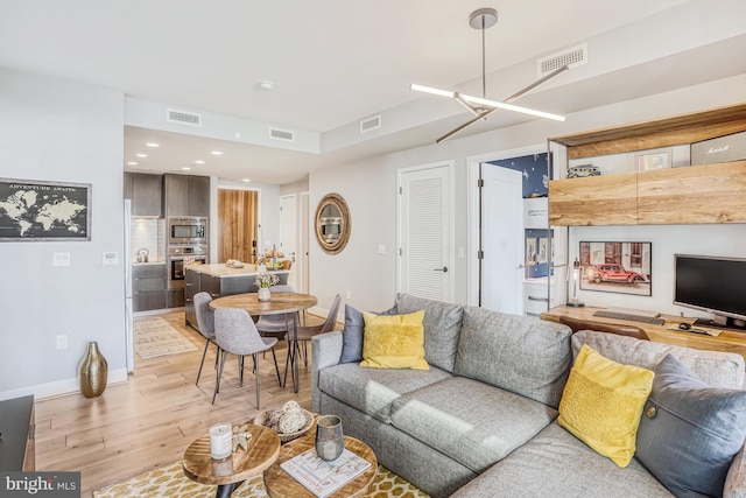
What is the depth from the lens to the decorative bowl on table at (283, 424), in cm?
196.8
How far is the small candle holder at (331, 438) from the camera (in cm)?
163.7
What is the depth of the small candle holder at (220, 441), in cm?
160.7
